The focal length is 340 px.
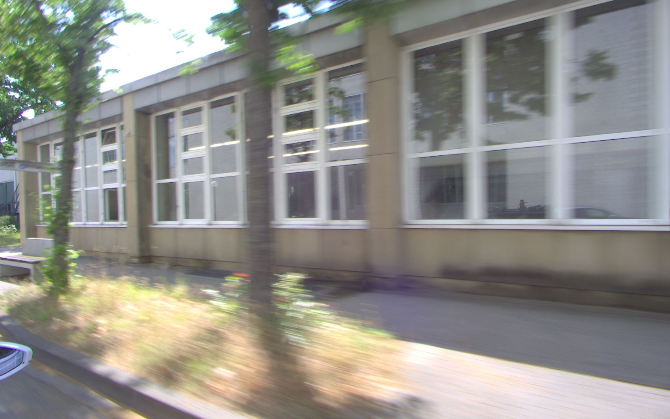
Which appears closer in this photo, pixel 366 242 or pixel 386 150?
pixel 386 150

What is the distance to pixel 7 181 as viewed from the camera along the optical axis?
115 feet

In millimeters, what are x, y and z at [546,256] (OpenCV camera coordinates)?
(3114, 573, 5059)

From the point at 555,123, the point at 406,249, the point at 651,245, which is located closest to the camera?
the point at 651,245

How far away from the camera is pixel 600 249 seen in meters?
4.75

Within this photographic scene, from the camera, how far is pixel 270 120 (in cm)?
336

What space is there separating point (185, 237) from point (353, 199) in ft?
22.4

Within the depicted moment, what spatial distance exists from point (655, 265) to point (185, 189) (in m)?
9.81

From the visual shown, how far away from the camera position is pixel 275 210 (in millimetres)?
3423

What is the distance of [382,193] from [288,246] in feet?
8.44

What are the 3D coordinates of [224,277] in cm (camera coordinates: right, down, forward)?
(-248, 131, 765)

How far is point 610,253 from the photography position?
4684 millimetres

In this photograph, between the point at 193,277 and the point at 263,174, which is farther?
the point at 193,277

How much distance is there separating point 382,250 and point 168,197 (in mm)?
7508

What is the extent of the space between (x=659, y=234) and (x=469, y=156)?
274 centimetres

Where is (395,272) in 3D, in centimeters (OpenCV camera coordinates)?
(103, 94, 587)

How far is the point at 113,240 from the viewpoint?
36.2 ft

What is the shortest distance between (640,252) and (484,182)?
2166 mm

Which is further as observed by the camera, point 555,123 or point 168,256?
point 168,256

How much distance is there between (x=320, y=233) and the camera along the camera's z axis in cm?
705

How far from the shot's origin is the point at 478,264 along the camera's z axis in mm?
5527

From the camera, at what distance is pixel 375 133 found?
601cm

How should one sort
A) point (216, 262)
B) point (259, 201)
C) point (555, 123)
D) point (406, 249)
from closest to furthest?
point (259, 201) → point (555, 123) → point (406, 249) → point (216, 262)
